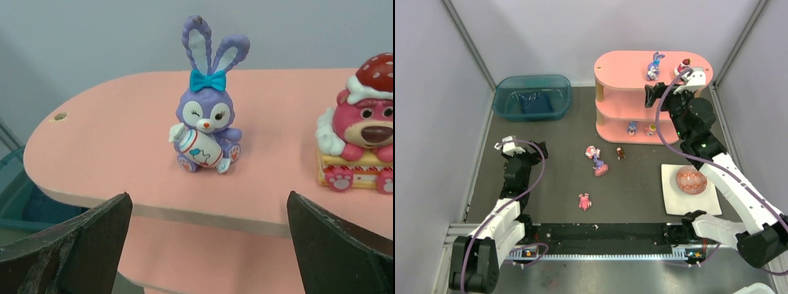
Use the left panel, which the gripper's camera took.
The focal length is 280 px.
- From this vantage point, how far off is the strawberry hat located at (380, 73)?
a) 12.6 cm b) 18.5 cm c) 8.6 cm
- a
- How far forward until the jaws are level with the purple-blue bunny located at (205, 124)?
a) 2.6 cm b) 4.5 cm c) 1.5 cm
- b
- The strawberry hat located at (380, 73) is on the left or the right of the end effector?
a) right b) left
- a
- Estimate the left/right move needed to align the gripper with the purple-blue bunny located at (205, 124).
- Left: 0.2 cm.
